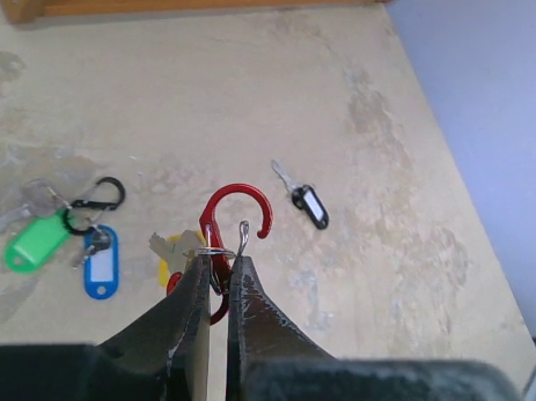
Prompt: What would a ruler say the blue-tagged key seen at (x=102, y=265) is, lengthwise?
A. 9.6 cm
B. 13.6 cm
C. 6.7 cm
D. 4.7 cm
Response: D.

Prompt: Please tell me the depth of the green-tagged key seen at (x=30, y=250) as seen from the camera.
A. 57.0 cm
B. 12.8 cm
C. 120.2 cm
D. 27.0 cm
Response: D.

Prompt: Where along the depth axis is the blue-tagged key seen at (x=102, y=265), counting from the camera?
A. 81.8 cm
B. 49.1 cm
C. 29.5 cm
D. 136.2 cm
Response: C.

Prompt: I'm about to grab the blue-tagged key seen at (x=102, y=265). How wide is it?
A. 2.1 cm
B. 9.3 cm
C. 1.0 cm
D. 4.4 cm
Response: A.

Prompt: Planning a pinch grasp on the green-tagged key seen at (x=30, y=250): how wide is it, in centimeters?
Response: 2.2 cm.

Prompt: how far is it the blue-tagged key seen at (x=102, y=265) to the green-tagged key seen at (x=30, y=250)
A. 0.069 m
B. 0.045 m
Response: B.

